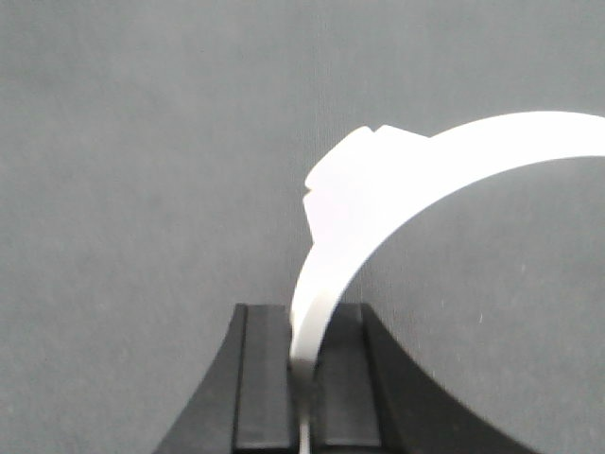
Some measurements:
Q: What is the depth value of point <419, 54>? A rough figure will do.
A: 52 centimetres
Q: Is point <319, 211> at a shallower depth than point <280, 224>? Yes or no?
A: yes
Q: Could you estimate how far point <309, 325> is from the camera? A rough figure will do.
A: 10 centimetres
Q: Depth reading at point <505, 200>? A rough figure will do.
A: 41 centimetres
